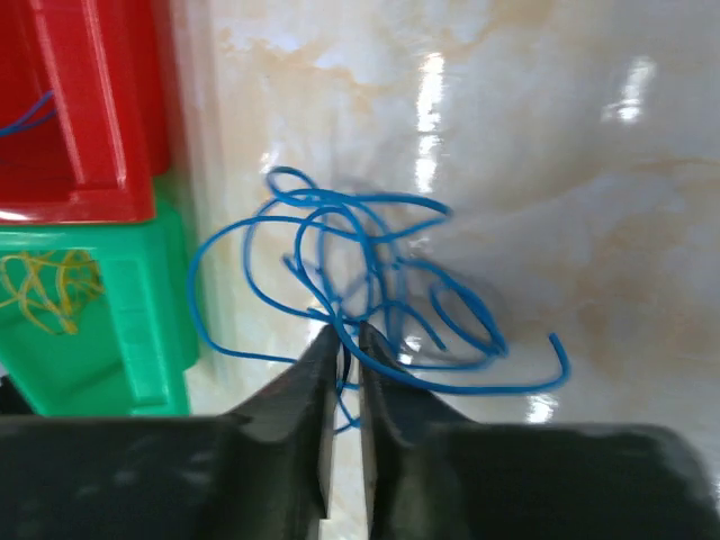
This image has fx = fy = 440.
estimated depth of the spot at 299,485 ... 69 millimetres.
distance the spot at 299,485 to the spot at 305,478 ... 7 millimetres.
shallower of the spot at 525,313 and the spot at 566,56 ... The spot at 566,56.
distance from camera to the spot at 486,330 ... 131 millimetres.
far object the spot at 190,69 vs the spot at 305,478 ... The spot at 190,69.
